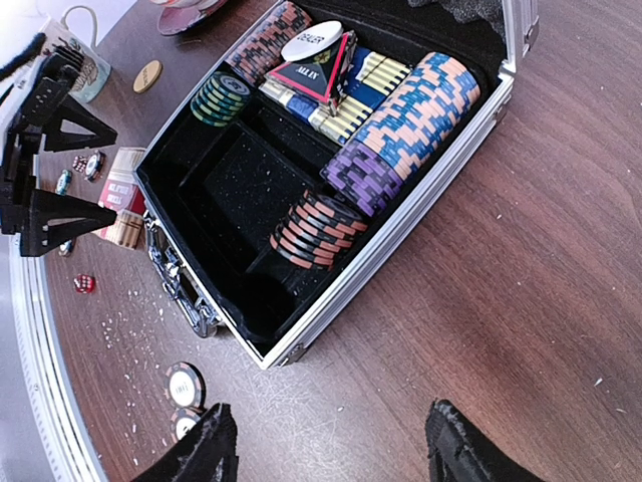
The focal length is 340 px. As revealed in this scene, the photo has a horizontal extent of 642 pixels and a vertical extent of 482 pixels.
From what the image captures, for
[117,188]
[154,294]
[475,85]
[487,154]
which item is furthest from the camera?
[117,188]

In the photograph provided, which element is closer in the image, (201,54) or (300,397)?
(300,397)

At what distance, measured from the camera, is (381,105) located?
169mm

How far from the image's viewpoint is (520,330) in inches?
5.94

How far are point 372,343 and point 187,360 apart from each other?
13.9 cm

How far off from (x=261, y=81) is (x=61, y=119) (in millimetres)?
189

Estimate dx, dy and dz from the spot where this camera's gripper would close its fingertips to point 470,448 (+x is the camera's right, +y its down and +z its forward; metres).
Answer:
(0.031, -0.007, -0.029)

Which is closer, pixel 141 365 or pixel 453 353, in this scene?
pixel 453 353

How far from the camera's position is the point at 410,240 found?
18.6 cm

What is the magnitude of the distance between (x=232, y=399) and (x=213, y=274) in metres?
0.09

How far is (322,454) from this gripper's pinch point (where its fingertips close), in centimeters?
10.8

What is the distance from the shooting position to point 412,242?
0.607ft

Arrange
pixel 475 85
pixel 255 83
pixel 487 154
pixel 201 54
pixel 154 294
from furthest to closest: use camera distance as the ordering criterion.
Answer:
pixel 201 54, pixel 154 294, pixel 255 83, pixel 487 154, pixel 475 85

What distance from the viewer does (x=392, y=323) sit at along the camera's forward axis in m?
0.18

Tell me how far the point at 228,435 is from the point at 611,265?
7.61 inches

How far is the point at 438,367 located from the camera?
163mm

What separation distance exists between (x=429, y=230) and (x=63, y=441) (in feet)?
1.49

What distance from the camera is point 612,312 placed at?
13.2cm

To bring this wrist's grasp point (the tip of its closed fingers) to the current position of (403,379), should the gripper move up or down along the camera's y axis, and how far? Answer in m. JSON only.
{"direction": "down", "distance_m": 0.020}

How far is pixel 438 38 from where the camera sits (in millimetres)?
165

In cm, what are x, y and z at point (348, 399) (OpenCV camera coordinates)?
(1.3, 9.0, 17.6)

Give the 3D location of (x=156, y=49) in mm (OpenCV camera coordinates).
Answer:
(-228, -255, 372)

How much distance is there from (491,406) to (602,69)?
22.5 centimetres

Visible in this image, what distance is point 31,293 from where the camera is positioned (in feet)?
1.20

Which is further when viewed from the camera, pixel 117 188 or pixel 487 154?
pixel 117 188

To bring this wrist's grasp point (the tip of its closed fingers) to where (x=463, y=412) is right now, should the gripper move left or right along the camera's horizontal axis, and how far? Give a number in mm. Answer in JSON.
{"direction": "right", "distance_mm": 70}

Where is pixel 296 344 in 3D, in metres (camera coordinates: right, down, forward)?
(-0.015, 0.055, 0.171)
